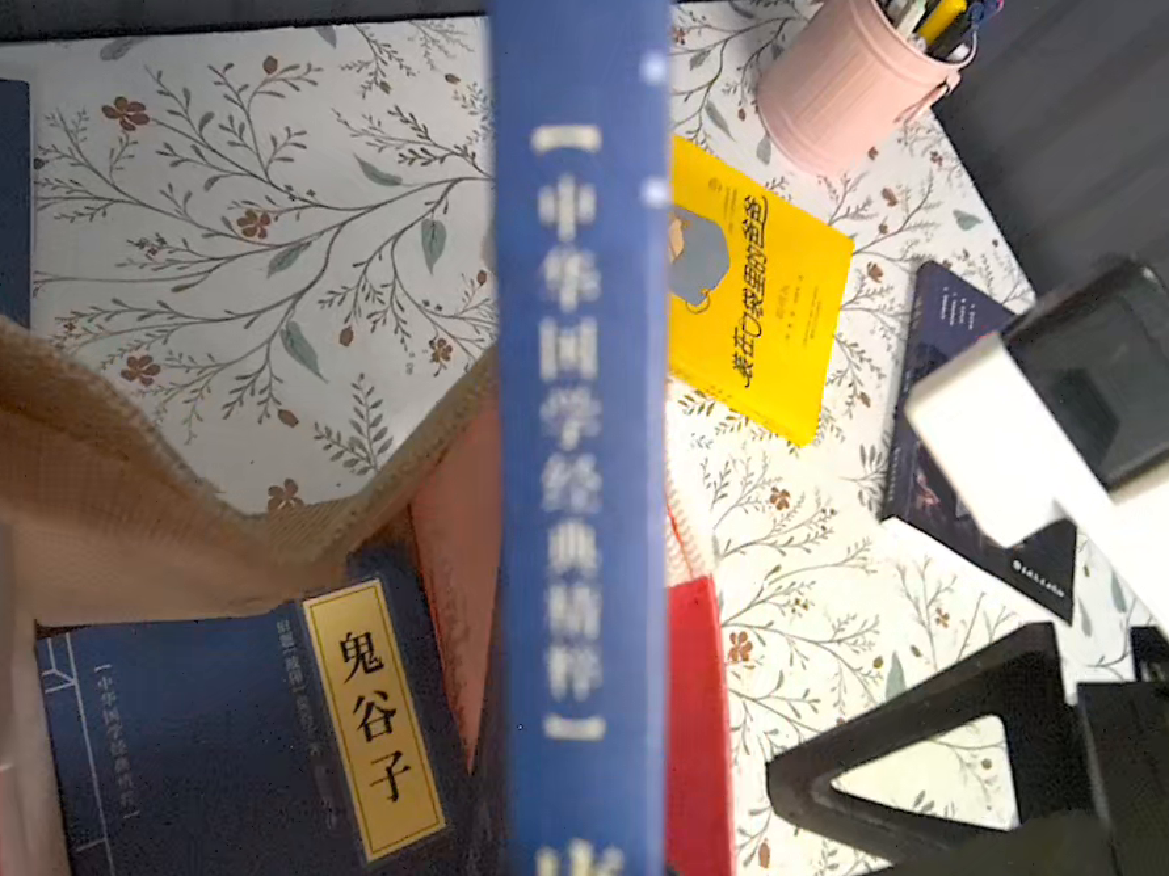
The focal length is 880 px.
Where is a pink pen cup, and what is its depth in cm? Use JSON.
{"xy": [849, 84], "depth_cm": 57.6}
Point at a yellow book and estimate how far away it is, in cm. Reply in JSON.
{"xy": [761, 264], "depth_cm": 55.9}
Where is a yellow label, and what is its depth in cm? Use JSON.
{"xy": [394, 794], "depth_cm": 34.3}
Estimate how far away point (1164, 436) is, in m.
0.14
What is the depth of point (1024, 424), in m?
0.14
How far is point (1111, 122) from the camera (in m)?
0.65
